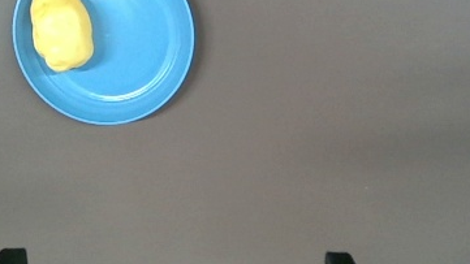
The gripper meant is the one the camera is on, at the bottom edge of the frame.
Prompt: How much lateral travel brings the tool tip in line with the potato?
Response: Left by 14.0 centimeters.

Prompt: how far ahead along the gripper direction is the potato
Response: 36.6 centimeters.

